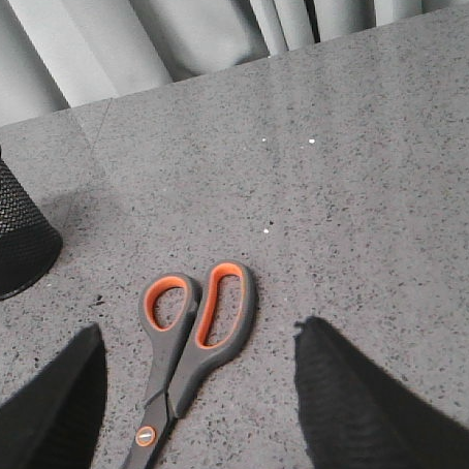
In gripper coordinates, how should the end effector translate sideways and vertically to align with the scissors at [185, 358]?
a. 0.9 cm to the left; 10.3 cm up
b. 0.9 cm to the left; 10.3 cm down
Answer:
b. 0.9 cm to the left; 10.3 cm down
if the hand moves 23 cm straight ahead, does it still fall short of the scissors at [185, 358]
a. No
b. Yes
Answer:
a. No
